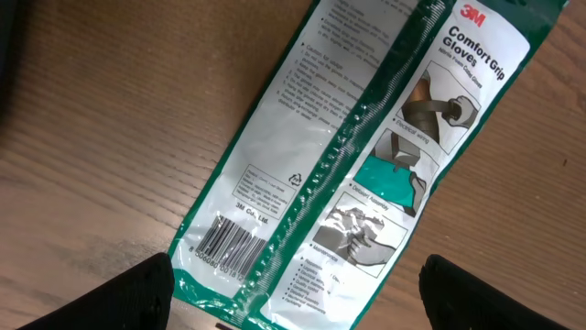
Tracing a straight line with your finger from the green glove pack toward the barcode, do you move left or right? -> left
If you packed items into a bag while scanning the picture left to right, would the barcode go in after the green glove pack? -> no
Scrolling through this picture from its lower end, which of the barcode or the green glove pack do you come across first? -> the barcode
